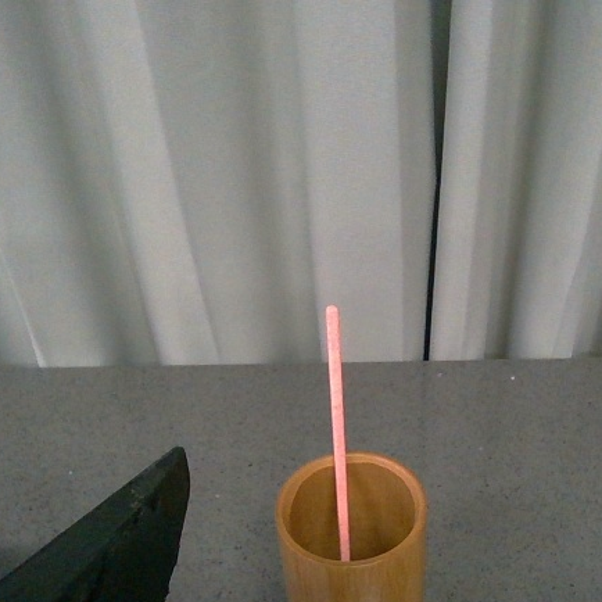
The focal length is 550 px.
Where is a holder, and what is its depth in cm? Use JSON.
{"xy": [353, 574], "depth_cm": 26.1}
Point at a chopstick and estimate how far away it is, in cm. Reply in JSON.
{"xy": [334, 432], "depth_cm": 31.2}
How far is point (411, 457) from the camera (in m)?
0.510
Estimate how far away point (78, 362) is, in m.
0.665
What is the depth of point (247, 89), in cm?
52.2
